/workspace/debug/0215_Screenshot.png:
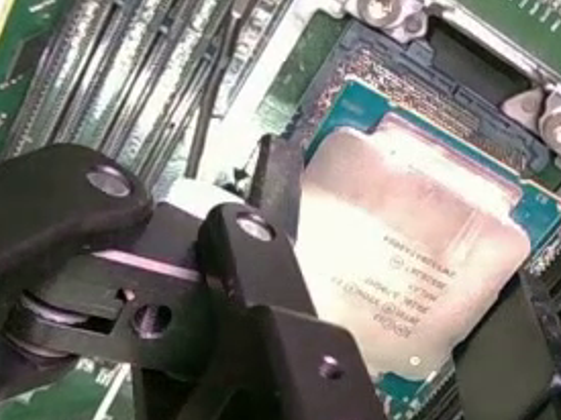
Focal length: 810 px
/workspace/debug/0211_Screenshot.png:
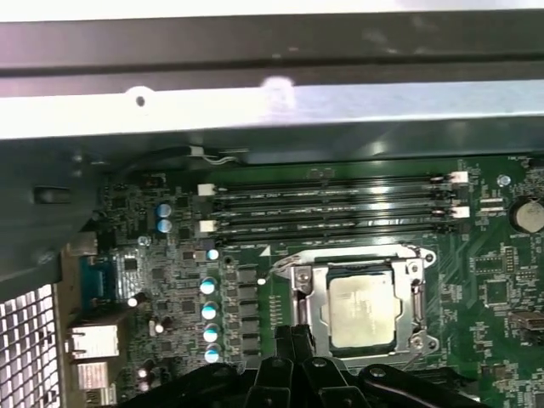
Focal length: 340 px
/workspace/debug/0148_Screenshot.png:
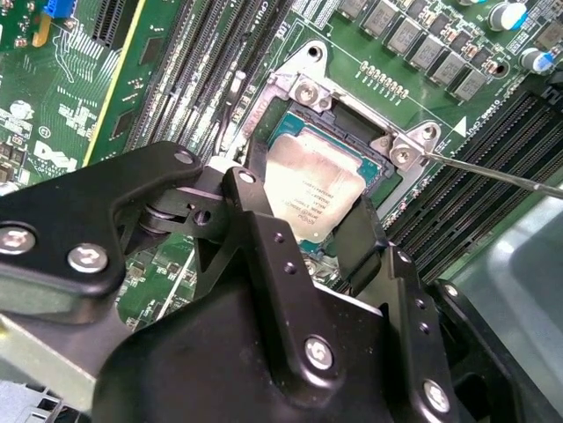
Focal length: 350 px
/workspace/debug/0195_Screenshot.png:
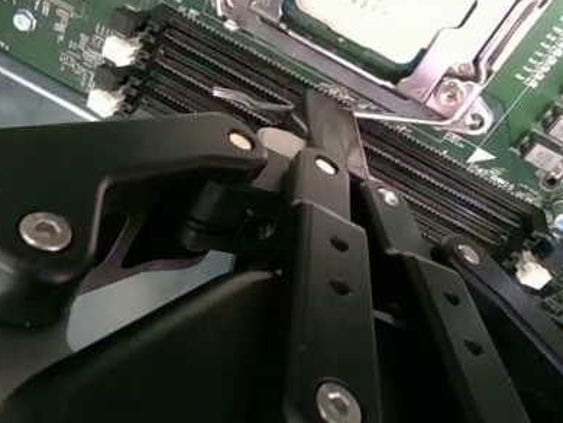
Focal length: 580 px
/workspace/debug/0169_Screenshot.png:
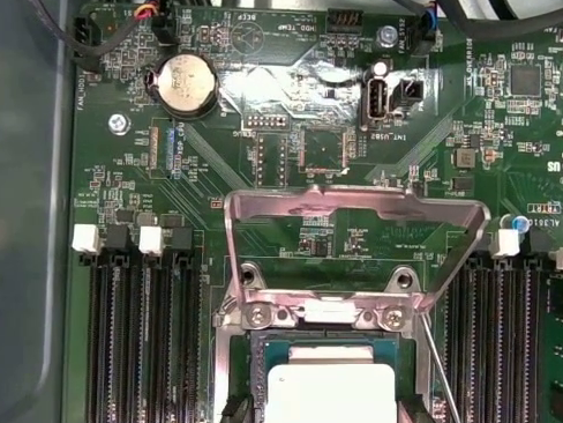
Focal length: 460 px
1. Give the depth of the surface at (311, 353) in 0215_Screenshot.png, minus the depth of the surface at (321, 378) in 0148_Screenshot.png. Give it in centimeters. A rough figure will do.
3
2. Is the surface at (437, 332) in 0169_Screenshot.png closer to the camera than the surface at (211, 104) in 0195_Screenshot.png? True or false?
true
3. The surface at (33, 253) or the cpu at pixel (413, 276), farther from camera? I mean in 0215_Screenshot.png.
cpu at pixel (413, 276)
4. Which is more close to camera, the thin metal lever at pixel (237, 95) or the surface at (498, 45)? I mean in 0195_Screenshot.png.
surface at (498, 45)
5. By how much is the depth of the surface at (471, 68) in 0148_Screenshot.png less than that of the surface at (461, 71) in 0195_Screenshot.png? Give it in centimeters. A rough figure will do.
4
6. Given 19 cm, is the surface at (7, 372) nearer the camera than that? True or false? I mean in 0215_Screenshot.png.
true
